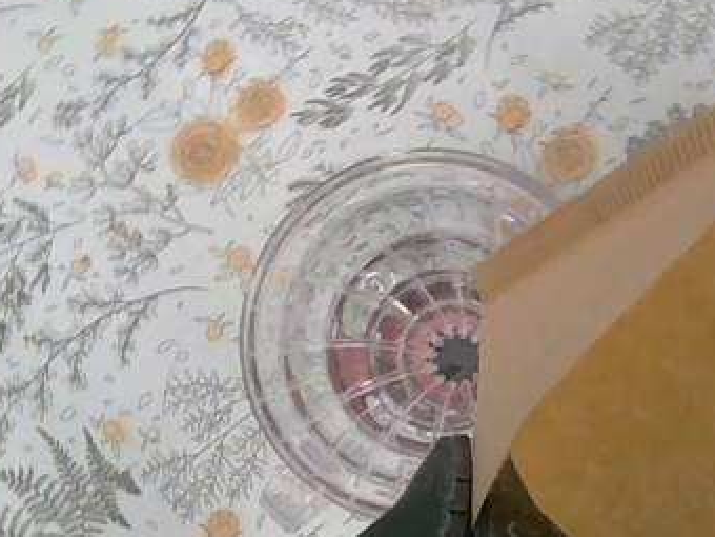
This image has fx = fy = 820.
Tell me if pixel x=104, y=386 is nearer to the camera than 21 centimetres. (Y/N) N
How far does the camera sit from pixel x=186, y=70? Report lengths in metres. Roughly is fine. 0.50
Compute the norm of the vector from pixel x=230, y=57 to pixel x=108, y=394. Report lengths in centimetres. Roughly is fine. 20
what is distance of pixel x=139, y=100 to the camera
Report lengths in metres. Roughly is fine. 0.50
